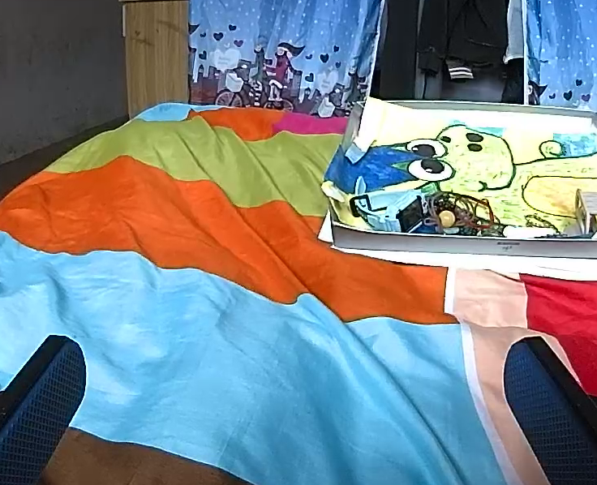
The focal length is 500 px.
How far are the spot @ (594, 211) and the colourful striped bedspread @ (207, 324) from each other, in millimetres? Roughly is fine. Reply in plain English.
Looks like 381mm.
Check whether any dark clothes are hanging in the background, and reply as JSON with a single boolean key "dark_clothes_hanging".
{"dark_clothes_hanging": true}
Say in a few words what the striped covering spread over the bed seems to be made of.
Smooth woven fabric
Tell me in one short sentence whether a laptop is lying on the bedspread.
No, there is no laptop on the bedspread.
